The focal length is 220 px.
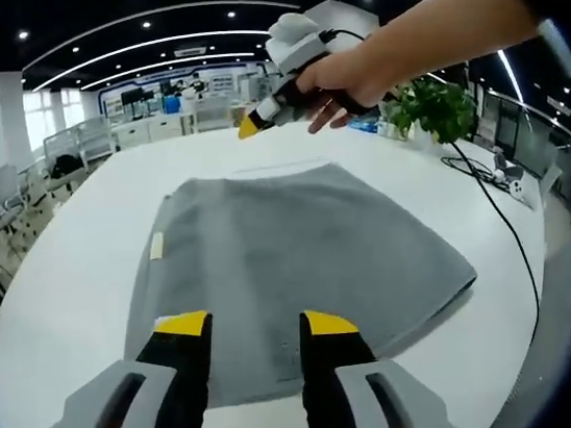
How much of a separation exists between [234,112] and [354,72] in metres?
2.612

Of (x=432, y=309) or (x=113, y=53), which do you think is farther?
(x=113, y=53)

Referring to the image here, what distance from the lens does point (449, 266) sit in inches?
8.61

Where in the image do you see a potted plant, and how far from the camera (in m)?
(428, 106), 0.620 m

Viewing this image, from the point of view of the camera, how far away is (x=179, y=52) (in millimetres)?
4225

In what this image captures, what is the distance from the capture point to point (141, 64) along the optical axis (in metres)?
4.025

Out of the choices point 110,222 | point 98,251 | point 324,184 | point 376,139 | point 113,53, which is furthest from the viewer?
point 113,53

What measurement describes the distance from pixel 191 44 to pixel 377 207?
20.326ft

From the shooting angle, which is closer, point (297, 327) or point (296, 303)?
point (297, 327)

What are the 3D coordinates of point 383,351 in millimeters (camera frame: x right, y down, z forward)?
(82, 110, 141)

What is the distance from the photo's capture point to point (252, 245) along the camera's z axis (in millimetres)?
260

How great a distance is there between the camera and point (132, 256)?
0.750 feet

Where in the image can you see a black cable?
[495, 206]

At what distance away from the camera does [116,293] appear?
0.177 metres

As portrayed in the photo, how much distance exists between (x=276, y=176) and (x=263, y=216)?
151 millimetres

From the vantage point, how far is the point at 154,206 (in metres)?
0.338

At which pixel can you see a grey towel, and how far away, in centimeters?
(303, 252), 25.0 centimeters

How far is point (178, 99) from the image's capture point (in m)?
2.699

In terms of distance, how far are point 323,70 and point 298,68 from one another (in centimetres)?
4.1

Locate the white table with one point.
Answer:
(74,262)

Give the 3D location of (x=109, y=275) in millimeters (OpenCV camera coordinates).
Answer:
(-208, 75, 196)
